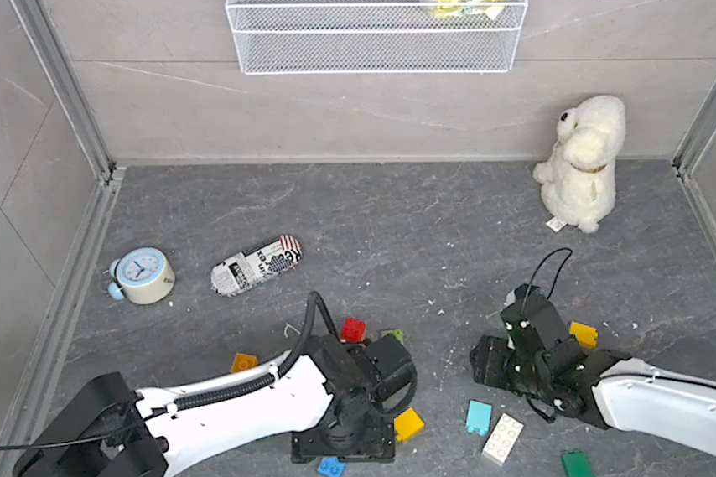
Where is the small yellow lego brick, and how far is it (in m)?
(586, 335), 0.978 m
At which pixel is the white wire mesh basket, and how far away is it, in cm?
(418, 16), 91.8 cm
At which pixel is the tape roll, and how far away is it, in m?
(144, 277), 1.010 m
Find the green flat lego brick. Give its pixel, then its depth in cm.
(577, 465), 84.4 cm
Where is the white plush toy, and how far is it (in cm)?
(578, 179), 106.6 cm
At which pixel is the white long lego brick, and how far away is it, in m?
(499, 446), 0.855 m
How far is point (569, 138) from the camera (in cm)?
102.6
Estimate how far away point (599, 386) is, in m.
0.633
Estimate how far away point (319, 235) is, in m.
1.119
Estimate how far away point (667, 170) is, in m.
1.236
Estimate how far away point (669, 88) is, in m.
1.140
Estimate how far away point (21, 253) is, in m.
1.009
